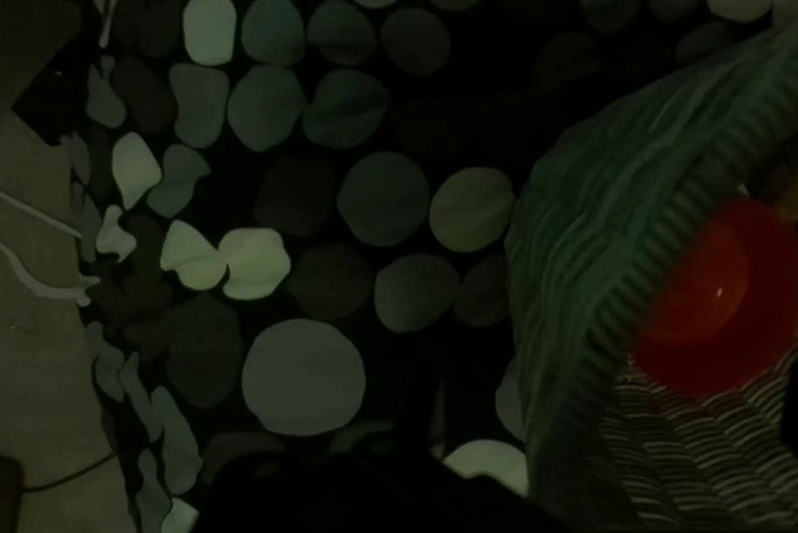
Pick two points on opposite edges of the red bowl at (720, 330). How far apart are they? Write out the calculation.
True size ≈ 12.2 cm
Edge pixels: (681, 391), (787, 222)
Apparent size = √((787 − 681)² + (391 − 222)²) = 199 px
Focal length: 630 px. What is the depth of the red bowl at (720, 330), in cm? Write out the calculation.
Distance = focal length × true size / apparent size = 630 × 12.2 / 199 = 38.6 cm
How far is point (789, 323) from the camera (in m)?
0.394
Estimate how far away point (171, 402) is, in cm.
46.7
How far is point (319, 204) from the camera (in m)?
0.378
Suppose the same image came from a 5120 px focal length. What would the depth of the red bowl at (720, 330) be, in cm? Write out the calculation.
Distance = focal length × true size / apparent size = 5120 × 12.2 / 199 = 313.9 cm
